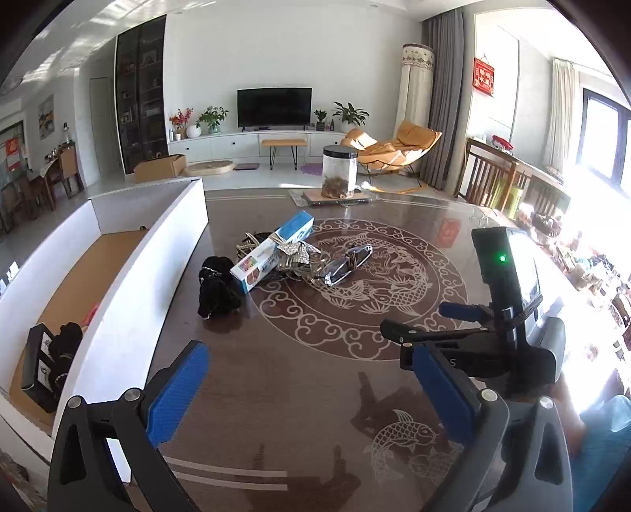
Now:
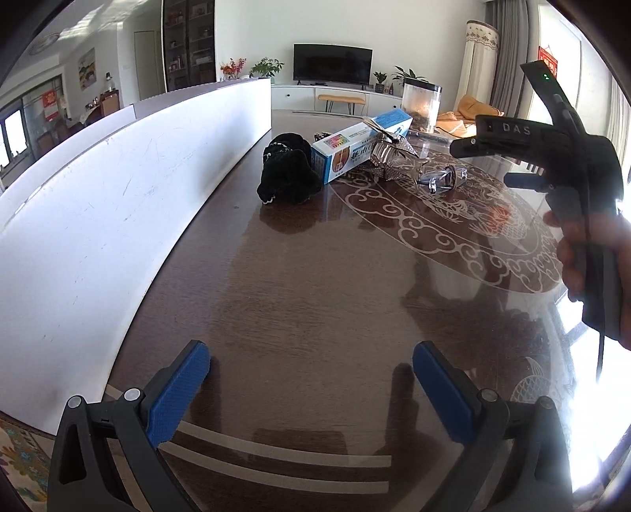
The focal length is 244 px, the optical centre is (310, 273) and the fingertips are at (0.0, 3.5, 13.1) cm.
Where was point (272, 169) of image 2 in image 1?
[205, 297]
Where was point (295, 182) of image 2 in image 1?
[221, 304]
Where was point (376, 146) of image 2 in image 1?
[281, 257]
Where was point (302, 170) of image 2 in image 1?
[224, 296]
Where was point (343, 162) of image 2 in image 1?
[256, 276]
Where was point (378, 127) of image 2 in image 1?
[281, 240]
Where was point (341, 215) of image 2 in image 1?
[255, 323]
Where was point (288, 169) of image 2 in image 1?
[215, 296]
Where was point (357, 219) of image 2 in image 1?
[266, 325]
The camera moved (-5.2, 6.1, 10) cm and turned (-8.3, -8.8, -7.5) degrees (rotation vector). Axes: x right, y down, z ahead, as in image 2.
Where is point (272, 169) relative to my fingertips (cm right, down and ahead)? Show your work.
Same point in image 1: (205, 297)
Lens distortion: too large to triangulate
Depth by eye ≈ 18.9 cm
Right of the camera ≈ -3.1 cm
Down from the camera ≈ -8.7 cm
From the fingertips = (right, down, depth) - fingertips = (-3.1, -8.7, 18.9) - (0.0, 3.5, 13.1) = (-3.1, -12.2, 5.8) cm
Would closing now pinch that exact spot? no
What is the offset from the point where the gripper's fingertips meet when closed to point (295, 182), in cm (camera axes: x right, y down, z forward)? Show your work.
Same point in image 1: (221, 304)
Lens distortion: too large to triangulate
Depth by eye ≈ 19.2 cm
Right of the camera ≈ -1.2 cm
Down from the camera ≈ -7.5 cm
From the fingertips = (right, down, depth) - fingertips = (-1.2, -7.5, 19.2) - (0.0, 3.5, 13.1) = (-1.2, -11.0, 6.1) cm
Would closing now pinch that exact spot? no
